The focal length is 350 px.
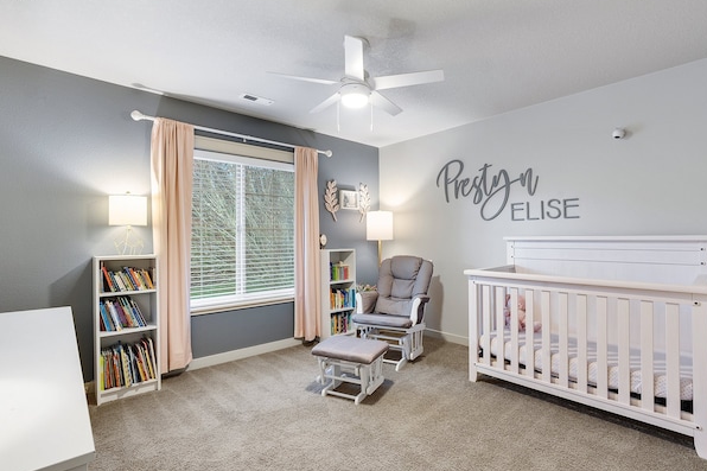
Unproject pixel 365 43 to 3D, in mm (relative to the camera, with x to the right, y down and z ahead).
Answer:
(83, -1244, 2294)

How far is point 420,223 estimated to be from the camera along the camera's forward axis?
14.8 feet

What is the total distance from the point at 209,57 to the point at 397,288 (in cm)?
279

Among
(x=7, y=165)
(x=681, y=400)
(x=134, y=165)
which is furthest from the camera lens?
(x=134, y=165)

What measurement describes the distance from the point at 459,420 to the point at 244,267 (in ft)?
8.29

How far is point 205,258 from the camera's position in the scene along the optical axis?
3547 millimetres

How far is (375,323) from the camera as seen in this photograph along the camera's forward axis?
3464 mm

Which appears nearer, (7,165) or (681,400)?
(681,400)

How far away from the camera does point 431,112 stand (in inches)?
143

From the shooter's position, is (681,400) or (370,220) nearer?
(681,400)

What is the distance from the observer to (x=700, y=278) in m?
2.33

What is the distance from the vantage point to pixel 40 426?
2.61ft

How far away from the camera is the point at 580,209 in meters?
3.19

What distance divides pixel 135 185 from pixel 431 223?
124 inches

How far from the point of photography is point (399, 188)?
480cm

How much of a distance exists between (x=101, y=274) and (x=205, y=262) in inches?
35.8

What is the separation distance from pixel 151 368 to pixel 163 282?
2.28 ft

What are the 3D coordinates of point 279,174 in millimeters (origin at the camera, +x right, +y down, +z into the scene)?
(-841, -689, 4061)

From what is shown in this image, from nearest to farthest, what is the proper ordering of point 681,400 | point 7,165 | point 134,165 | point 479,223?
point 681,400 < point 7,165 < point 134,165 < point 479,223

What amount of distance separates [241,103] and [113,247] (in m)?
1.70

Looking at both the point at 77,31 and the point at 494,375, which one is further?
the point at 494,375

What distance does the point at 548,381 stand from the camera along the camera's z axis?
98.4 inches

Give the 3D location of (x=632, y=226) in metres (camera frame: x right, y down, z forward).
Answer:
(2.32, -0.08, 2.90)
